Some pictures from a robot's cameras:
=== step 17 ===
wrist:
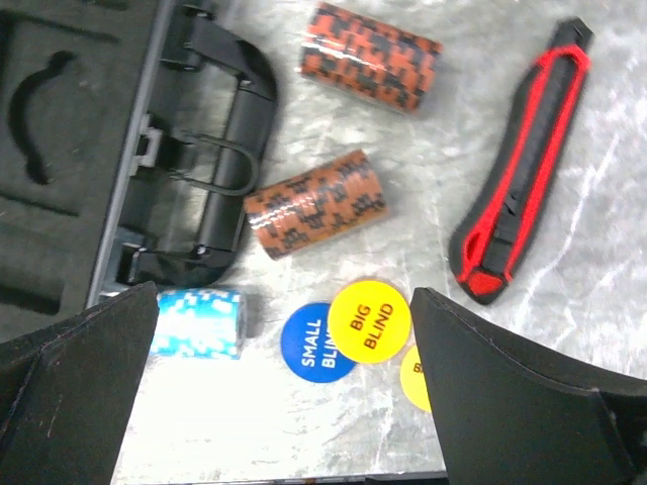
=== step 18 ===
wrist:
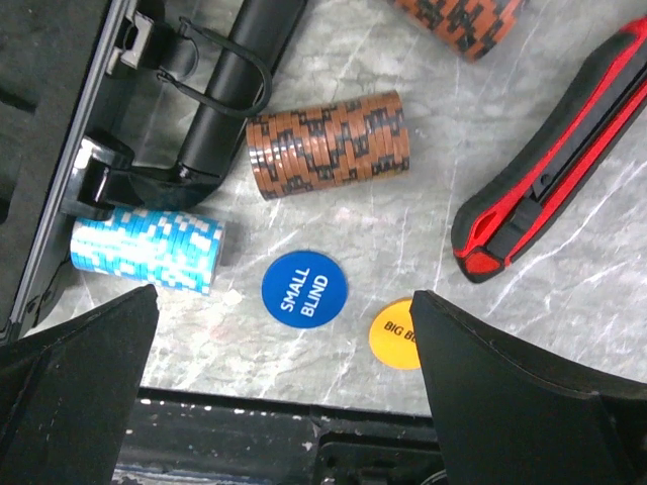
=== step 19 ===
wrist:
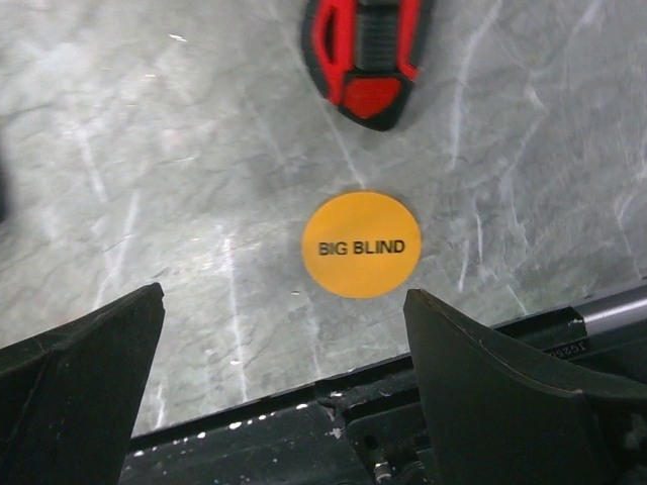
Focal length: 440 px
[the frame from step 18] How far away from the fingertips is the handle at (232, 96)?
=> 3.8 inches.
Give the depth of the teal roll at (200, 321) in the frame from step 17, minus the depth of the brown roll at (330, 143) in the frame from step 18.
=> 1.8 inches.
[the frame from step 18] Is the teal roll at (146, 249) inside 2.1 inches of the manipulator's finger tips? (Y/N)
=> N.
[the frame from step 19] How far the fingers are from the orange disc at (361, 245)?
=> 1.8 inches.
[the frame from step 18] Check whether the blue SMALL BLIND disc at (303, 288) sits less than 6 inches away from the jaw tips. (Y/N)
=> Y.
